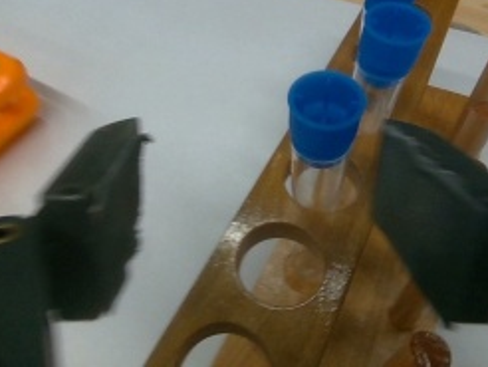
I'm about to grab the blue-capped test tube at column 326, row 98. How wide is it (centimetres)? ~1.3cm
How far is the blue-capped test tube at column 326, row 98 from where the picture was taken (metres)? ~0.094m
